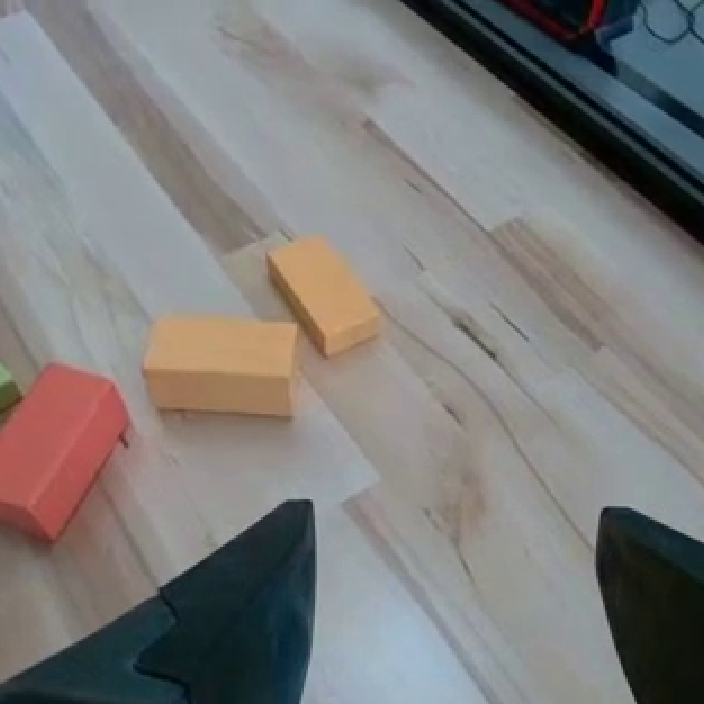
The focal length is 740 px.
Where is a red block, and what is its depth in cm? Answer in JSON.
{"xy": [32, 475], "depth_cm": 26.6}
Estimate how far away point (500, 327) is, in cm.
35.8
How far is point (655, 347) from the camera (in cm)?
35.6
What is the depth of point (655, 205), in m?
0.413
